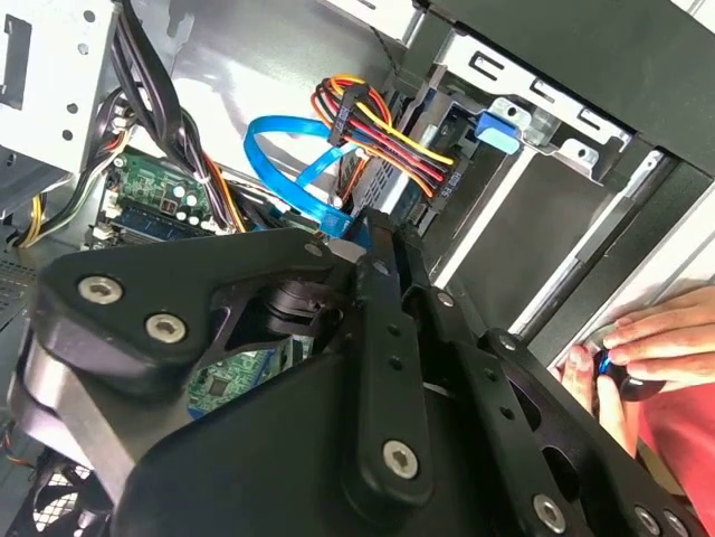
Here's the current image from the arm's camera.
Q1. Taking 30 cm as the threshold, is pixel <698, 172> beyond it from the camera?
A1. no

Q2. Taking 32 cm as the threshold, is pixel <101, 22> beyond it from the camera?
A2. no

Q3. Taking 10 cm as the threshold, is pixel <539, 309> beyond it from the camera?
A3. yes

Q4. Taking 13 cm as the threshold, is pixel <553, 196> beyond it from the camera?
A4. yes

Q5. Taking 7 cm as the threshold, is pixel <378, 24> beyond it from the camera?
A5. yes

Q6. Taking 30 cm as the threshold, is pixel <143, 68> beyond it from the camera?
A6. no

